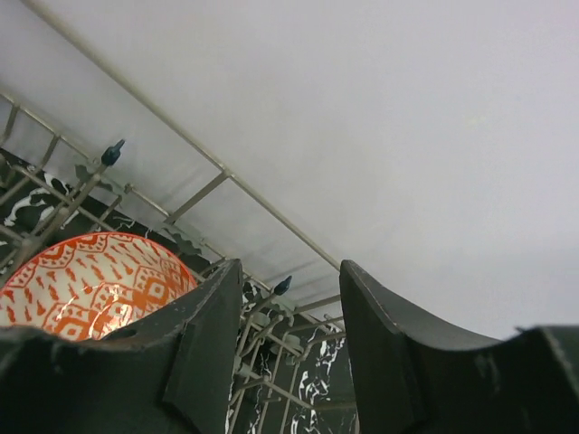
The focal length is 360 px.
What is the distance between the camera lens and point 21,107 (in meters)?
0.238

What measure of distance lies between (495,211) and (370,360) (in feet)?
0.738

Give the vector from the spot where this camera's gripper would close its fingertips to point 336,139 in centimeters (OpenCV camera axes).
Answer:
(3.0, -7.3, 8.7)

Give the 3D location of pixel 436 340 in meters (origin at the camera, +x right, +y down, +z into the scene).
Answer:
(0.027, 0.022, 0.066)

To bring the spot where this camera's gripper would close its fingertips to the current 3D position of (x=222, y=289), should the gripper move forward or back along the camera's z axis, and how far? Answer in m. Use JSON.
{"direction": "back", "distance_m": 0.041}

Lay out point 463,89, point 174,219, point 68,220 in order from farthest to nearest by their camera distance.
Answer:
point 68,220, point 174,219, point 463,89

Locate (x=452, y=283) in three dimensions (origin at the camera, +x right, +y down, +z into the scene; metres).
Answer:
(0.161, 0.063, 0.356)

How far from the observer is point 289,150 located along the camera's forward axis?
24.9 cm

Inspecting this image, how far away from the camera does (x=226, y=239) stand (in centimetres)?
35.0

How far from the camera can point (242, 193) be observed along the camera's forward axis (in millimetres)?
292

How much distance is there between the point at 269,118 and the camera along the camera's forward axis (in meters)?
0.230

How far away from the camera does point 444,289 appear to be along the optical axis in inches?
14.48

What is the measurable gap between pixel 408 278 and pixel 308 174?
0.170 meters

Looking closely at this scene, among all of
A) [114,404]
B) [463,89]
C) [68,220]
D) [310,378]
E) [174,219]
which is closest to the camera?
[114,404]

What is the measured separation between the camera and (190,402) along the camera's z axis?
0.249 ft

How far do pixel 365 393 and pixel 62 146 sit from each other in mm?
286

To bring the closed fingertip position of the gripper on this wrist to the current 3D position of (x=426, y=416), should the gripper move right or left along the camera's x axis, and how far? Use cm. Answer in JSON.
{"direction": "right", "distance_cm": 2.4}

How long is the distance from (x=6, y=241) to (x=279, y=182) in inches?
8.49

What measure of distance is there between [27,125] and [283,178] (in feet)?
0.639

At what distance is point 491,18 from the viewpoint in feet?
0.546

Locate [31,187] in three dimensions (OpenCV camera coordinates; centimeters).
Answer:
(-22.1, -2.8, 29.6)

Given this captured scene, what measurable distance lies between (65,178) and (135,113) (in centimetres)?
12.1

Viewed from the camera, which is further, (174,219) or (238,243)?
(238,243)

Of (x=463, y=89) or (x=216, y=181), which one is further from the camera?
(x=216, y=181)

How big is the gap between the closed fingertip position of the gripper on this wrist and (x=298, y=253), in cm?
20.1

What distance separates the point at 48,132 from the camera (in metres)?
0.263
